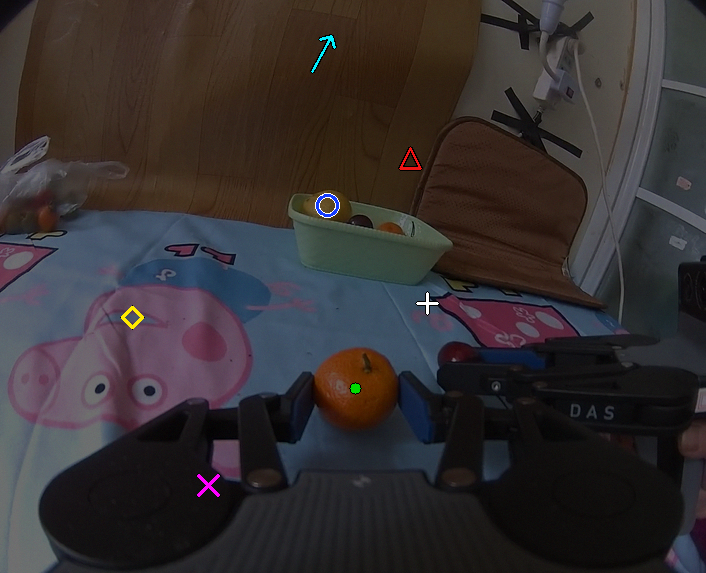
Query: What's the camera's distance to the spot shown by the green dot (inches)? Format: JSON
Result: {"answer_in": 5.5}
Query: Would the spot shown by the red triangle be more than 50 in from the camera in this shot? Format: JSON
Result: {"answer": false}
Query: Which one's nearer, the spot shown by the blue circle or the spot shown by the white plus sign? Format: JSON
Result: {"answer": "spot shown by the white plus sign"}
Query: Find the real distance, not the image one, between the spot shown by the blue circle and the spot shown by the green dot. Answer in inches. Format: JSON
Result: {"answer_in": 11.3}
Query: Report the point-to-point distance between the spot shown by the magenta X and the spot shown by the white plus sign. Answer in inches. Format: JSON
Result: {"answer_in": 11.1}
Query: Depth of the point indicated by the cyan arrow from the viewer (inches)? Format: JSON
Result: {"answer_in": 13.0}
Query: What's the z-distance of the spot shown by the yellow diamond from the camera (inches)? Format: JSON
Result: {"answer_in": 7.3}
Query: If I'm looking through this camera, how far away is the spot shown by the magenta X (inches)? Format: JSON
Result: {"answer_in": 2.0}
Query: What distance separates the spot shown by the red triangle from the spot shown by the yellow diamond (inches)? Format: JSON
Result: {"answer_in": 17.1}
